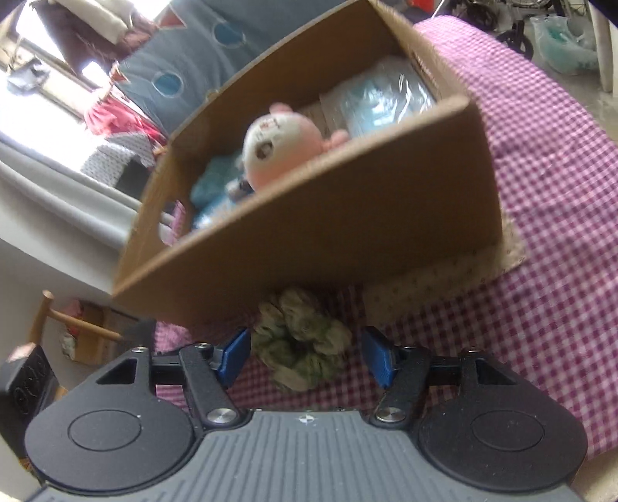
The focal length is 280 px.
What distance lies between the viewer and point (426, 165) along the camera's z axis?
0.11 metres

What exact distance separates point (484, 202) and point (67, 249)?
1.33 m

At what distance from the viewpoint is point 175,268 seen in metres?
0.20

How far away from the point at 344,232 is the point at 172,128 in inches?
81.75

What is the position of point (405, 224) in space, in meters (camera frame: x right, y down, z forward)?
(0.053, -0.021, 0.151)

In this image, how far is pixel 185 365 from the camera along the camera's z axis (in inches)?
3.09

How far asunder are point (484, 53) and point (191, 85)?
5.861 feet

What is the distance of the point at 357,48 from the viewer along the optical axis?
274 mm

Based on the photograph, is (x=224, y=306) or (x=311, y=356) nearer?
(x=311, y=356)

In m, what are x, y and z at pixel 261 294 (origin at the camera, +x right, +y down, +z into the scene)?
(-0.038, 0.025, 0.237)

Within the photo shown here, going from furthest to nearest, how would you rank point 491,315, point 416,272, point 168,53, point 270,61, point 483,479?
point 168,53
point 270,61
point 416,272
point 491,315
point 483,479

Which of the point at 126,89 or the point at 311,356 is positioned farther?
the point at 126,89

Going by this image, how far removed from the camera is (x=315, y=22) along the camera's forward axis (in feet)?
0.82

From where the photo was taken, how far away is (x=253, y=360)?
0.856 feet

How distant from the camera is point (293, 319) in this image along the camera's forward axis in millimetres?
204

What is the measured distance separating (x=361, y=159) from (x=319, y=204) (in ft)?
0.11

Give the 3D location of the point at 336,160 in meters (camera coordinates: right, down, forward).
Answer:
(0.012, -0.043, 0.115)

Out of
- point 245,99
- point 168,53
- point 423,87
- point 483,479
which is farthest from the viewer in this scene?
point 168,53

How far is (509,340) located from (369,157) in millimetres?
136

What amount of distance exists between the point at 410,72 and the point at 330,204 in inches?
8.69

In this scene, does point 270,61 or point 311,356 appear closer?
point 311,356

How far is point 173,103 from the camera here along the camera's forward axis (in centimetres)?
155.4

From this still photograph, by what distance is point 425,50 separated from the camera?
119 millimetres
